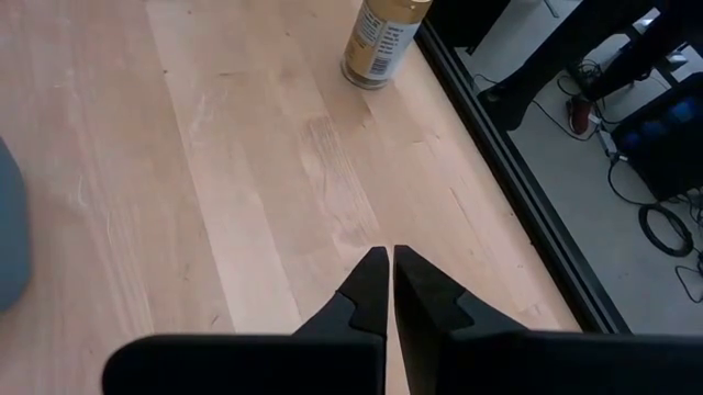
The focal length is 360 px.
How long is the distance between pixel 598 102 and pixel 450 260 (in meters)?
2.383

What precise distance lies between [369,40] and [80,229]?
288 millimetres

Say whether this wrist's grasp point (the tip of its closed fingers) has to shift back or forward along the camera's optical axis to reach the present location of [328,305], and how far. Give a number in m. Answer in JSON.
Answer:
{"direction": "back", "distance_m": 0.040}

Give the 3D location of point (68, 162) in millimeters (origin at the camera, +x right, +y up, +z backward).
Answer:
(-213, 28, -263)

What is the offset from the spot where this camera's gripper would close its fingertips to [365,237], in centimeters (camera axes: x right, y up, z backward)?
(0.0, -1.5, -20.5)

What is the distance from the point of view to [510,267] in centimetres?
34.8

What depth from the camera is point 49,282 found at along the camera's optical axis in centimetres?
22.8

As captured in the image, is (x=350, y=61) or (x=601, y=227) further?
(x=601, y=227)

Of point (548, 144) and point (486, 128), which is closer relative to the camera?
point (486, 128)

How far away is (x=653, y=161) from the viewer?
6.106 feet

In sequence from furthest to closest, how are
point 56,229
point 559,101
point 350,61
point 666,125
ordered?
point 559,101 > point 666,125 > point 350,61 > point 56,229

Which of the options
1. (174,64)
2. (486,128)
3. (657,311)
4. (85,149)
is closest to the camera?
(85,149)

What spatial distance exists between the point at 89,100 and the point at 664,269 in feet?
7.222

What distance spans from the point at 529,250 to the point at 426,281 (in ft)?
1.082

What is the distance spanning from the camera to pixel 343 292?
0.246ft

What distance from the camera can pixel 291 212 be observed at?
30.3 cm

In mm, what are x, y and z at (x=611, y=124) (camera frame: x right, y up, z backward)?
(1508, 442, -2064)

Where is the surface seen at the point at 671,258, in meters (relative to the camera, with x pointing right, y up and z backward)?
(1.541, -0.284, -1.707)

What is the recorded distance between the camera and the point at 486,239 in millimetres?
353

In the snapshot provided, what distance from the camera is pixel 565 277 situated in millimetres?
347

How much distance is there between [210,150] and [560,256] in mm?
347

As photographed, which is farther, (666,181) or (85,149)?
(666,181)

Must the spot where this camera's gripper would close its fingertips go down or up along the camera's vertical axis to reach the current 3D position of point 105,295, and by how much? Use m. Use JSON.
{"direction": "down", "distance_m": 0.045}

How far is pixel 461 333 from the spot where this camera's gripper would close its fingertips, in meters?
0.051

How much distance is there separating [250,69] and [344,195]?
162mm

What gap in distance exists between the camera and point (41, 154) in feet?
0.853

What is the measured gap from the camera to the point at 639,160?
1906 mm
